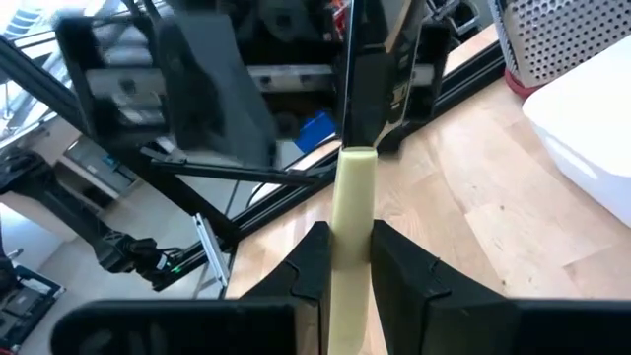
Between the point at 478,291 and the point at 511,94, which is nearer the lens?
Answer:
The point at 478,291 sits closer.
please estimate depth for the point at 84,65
Answer:
Roughly 13.6 centimetres from the viewpoint.
What's the 3D distance the point at 511,94 to the point at 487,310?
Answer:
Best guess: 49.1 centimetres.
Find the distance between the point at 445,209 and the point at 84,65.
Answer:
Estimated: 36.3 centimetres.
Distance, the point at 438,64 to the point at 190,151?
Answer:
approx 14.0 centimetres
Check whether the point at 487,310 lies at a greater depth than the point at 445,209. (Y/N)
Answer:
N.
